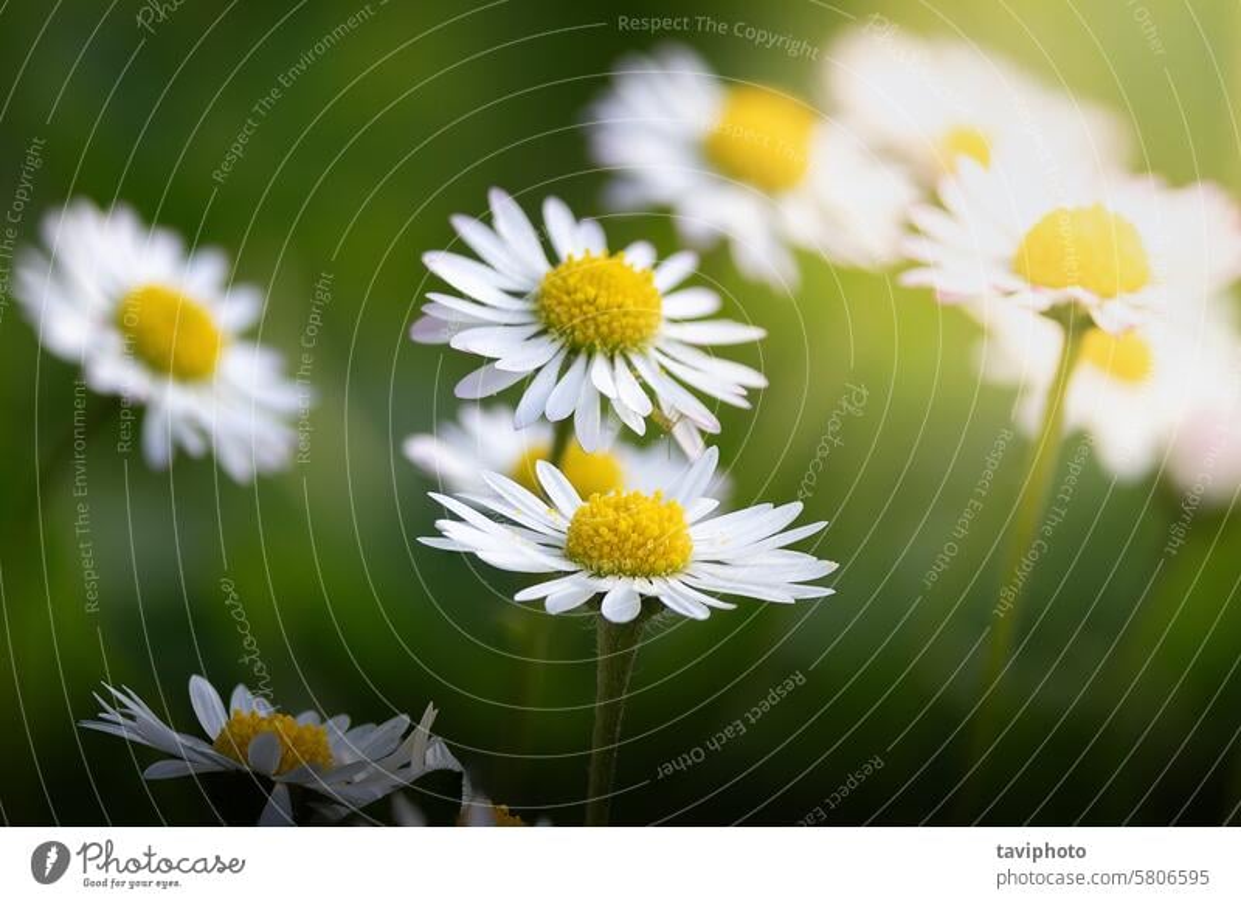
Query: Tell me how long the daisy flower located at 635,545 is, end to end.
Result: Approx. 2.1cm.
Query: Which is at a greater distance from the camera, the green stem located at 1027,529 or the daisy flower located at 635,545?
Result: The green stem.
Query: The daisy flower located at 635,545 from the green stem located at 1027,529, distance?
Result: Approx. 3.8cm.
